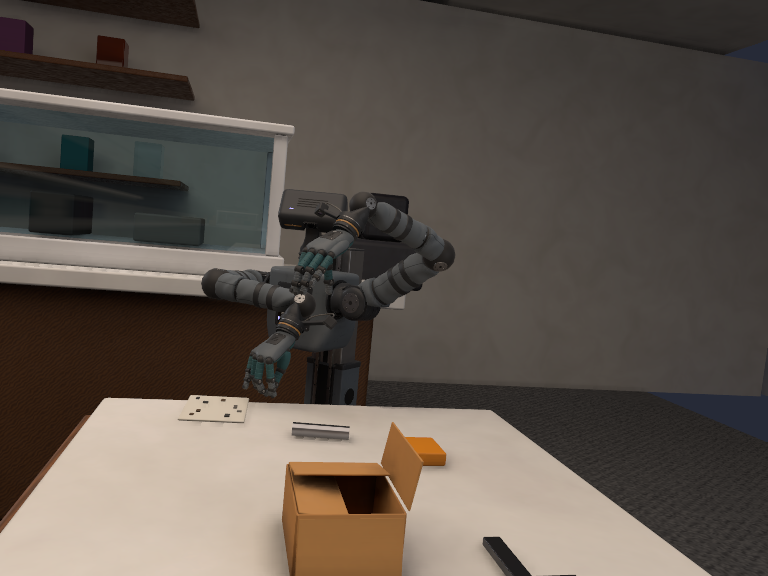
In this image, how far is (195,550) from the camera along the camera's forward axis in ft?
2.564

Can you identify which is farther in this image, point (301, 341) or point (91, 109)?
point (91, 109)

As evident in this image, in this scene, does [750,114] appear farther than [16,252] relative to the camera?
Yes

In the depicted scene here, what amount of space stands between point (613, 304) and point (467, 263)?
4.893 ft

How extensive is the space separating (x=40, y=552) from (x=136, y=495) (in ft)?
0.588

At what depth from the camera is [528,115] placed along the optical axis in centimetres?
561.4

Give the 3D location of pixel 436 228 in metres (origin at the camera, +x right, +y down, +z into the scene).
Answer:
(0.451, -0.512, 5.536)

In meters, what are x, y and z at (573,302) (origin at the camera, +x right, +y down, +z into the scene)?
(1.734, 0.133, 5.889)

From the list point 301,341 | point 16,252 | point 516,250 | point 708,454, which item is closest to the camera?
point 301,341

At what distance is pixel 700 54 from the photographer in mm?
5918

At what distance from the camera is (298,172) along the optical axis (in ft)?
17.174

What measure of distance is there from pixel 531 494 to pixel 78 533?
0.676 metres

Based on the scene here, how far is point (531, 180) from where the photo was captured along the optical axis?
18.638ft

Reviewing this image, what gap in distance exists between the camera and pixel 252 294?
5.124 ft

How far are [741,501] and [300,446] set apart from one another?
3.224 meters

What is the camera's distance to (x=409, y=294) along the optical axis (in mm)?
5542

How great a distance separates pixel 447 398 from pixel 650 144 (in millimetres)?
3021

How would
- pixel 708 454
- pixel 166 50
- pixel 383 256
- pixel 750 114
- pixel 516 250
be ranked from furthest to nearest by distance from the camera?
1. pixel 750 114
2. pixel 516 250
3. pixel 166 50
4. pixel 708 454
5. pixel 383 256

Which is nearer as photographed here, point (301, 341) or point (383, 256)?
point (301, 341)

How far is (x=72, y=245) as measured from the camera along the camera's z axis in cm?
248.2

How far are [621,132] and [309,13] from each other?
293.4cm

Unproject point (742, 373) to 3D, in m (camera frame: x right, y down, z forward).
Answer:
(3.547, 0.846, 6.369)

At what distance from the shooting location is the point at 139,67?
4.898m
